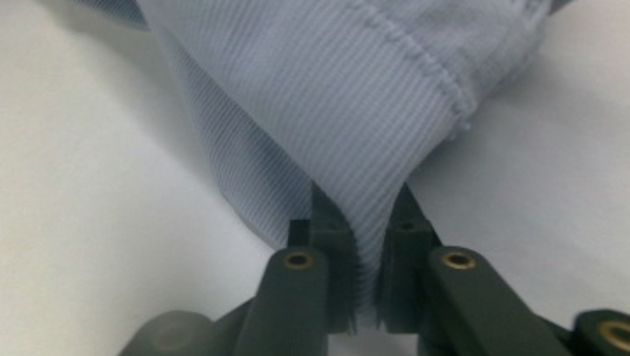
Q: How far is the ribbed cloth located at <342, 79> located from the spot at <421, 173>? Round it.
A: approx. 2 inches
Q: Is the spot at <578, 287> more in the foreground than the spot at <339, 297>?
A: no
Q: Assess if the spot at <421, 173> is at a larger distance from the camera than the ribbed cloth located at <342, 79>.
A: yes
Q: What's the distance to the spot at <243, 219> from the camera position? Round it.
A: approx. 4 inches
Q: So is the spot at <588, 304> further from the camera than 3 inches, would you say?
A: yes
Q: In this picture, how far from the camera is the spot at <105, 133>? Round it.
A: approx. 6 inches
